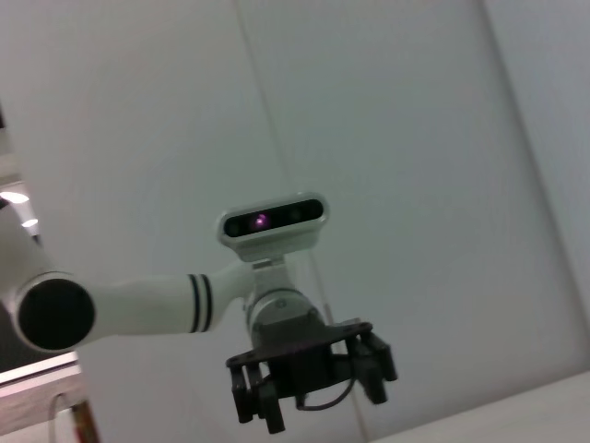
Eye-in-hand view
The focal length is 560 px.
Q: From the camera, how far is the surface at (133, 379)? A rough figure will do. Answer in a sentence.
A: The surface at (133, 379) appears at a camera distance of 74 cm.
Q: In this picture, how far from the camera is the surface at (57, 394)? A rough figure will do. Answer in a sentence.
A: The depth of the surface at (57, 394) is 309 cm.
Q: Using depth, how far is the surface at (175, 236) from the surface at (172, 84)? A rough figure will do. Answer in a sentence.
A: The vector from the surface at (175, 236) to the surface at (172, 84) has a length of 21 cm.
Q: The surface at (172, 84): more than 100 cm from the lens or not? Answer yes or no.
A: No.
